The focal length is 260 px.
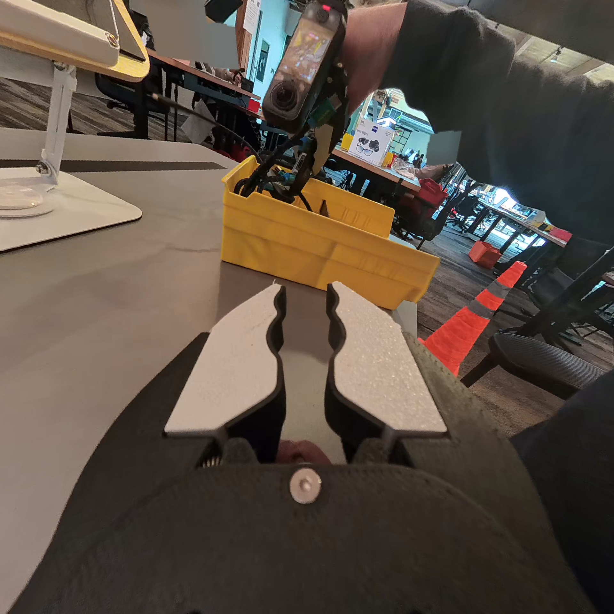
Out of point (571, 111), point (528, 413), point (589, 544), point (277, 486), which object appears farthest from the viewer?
point (528, 413)

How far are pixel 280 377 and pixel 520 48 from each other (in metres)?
6.63

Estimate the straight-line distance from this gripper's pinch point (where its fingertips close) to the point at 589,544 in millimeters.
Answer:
229

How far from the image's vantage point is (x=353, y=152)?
181.3 cm

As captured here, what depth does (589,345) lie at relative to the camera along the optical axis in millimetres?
2850

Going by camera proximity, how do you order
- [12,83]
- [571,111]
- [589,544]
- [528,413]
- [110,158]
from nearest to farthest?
[589,544] < [571,111] < [110,158] < [528,413] < [12,83]

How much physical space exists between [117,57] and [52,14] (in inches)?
2.55

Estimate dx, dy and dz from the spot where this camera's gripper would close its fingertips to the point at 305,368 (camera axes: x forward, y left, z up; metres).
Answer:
(0.105, 0.001, -0.070)

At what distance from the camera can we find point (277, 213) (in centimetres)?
29.3

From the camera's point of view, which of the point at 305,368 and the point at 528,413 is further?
the point at 528,413

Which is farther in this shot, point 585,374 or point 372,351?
point 585,374

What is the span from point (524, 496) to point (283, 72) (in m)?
0.33

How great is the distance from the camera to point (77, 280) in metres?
0.24

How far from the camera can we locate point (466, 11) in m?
0.27

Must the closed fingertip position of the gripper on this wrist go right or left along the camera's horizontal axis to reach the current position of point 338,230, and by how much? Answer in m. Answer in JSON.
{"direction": "right", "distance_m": 0.037}

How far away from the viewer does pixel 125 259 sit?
28.2cm

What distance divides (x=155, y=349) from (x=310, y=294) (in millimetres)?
199

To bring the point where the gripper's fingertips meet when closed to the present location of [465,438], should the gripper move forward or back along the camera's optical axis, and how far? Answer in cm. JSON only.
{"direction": "back", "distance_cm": 8.2}

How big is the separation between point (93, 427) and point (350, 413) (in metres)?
0.17

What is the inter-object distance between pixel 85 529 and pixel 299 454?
154 millimetres

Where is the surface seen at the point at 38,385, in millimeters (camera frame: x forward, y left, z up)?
(163, 170, -50)

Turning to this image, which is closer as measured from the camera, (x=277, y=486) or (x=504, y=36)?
(x=277, y=486)

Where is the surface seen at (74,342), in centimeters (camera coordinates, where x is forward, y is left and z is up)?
(19.2, 17.3, -2.7)

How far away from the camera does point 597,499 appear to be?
16.3 centimetres

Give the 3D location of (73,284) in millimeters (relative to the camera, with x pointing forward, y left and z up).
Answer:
(233, 211, 20)

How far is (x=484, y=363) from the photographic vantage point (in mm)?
697

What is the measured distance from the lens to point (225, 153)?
2.97m
